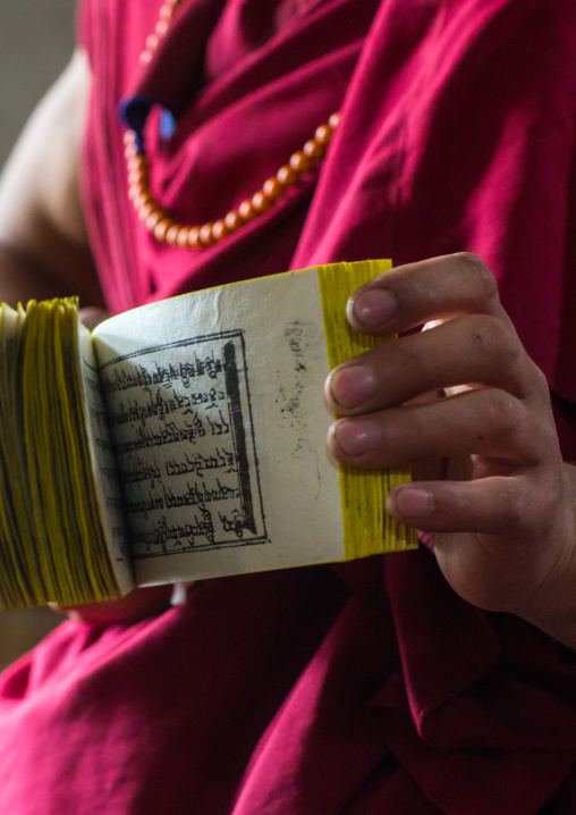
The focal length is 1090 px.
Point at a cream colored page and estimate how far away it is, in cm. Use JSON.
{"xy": [223, 430], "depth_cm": 29.9}
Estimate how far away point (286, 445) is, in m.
0.298
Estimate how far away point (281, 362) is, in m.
0.295
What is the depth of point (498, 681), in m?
0.369
